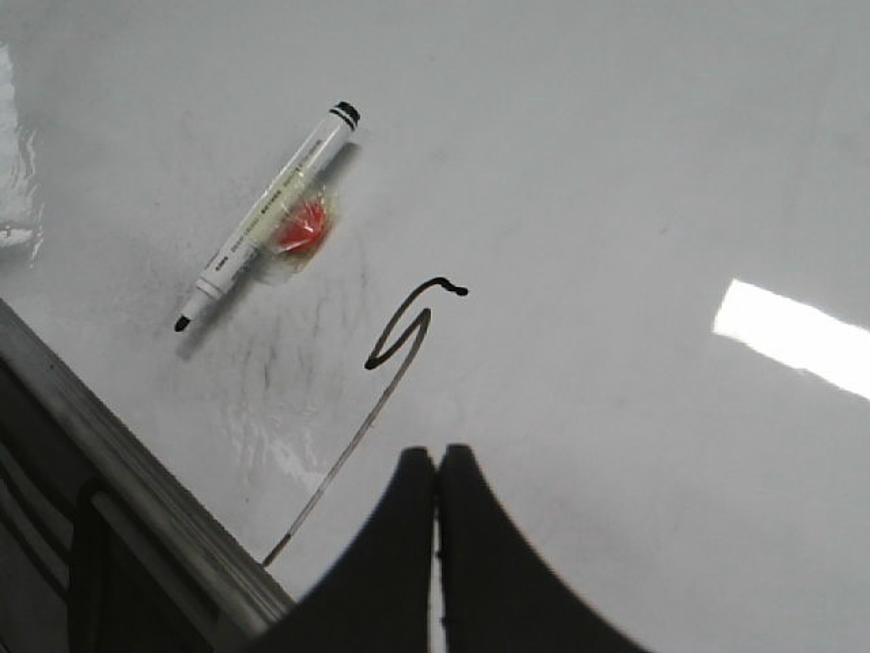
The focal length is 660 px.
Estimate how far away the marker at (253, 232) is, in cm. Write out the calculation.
True span ≈ 14.7 cm
Edge pixels: (175, 331), (353, 107)
Span in the image = √((353 - 175)² + (331 - 107)²) = 286 px
Distance = focal length · true span / span in the image = 660 · 14.7 / 286 = 33.9 cm
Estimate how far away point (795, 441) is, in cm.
23.0
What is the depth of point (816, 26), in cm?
29.8
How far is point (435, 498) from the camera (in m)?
0.09
